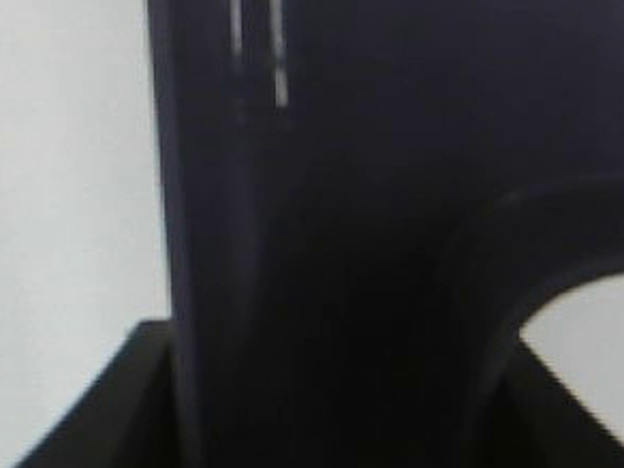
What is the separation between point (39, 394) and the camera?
309 millimetres

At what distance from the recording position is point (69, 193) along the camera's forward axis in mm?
310

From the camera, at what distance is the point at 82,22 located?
0.311m

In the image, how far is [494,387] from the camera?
0.337ft

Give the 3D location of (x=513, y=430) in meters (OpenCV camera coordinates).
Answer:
(0.018, 0.017, 0.096)

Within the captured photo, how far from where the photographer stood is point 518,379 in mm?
102

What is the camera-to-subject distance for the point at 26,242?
310 mm

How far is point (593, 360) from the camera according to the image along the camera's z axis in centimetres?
30.8

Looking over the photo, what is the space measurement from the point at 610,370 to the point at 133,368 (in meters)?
0.229

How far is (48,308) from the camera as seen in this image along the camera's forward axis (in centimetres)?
30.9

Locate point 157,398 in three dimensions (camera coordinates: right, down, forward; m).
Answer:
(-0.015, 0.015, 0.102)

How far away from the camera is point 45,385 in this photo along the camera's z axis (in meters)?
0.309

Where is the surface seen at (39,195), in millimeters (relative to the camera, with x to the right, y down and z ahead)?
(-80, -11, 310)

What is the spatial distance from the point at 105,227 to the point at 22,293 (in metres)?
0.030
